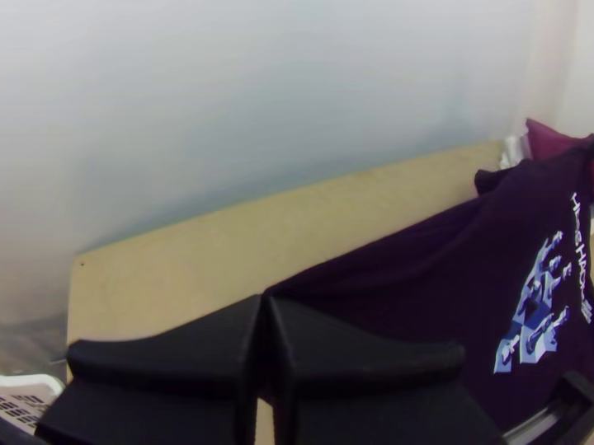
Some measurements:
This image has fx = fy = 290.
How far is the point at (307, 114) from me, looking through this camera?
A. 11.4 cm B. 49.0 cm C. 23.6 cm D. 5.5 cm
B
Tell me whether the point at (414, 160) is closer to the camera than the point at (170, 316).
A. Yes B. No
B
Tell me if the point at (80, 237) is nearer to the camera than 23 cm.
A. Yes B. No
B
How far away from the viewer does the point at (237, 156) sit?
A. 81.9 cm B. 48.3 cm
B
